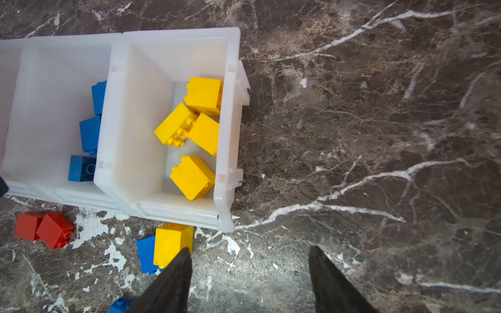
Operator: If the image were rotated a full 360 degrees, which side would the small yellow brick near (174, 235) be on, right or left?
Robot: left
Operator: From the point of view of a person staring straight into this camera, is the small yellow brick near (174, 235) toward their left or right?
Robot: right
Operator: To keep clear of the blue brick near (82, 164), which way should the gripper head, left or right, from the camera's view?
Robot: right
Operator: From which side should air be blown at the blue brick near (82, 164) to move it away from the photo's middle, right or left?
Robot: right
